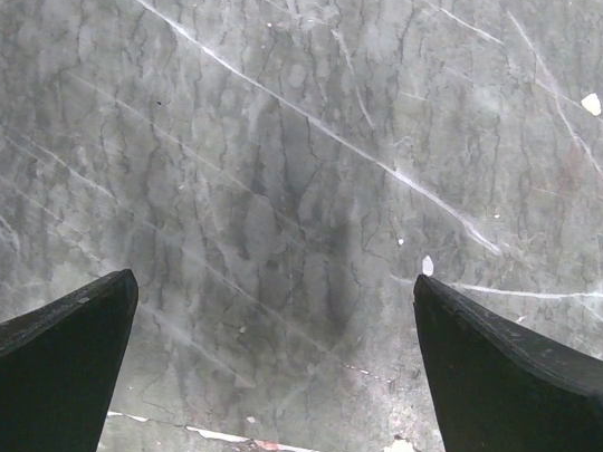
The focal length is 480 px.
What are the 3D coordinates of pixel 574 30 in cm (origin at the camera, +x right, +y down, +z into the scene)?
(12.5, -8.9, 22.0)

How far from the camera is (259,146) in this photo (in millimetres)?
204

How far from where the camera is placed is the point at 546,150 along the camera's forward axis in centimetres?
21.5

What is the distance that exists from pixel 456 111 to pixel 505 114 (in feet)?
0.074

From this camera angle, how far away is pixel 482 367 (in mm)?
96

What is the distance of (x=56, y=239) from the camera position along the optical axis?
193mm

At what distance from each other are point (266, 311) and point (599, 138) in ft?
0.548

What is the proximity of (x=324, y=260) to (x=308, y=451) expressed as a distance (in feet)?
0.256

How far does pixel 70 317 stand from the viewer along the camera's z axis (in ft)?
0.343

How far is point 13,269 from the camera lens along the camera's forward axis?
19.1 centimetres

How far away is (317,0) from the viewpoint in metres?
0.211

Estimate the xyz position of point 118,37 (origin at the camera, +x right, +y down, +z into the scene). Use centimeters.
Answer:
(-7.7, -8.0, 20.2)

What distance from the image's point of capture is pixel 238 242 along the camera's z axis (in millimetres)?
200

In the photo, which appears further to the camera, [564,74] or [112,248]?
[564,74]

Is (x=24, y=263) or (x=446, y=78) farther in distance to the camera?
(x=446, y=78)

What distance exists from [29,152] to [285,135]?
4.16 inches

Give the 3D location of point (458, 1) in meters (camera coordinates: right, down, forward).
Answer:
(0.070, -0.101, 0.216)

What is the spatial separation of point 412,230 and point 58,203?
0.147 metres

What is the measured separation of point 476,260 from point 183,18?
0.163 metres

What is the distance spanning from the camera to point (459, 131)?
0.212 metres

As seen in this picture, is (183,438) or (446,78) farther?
(446,78)
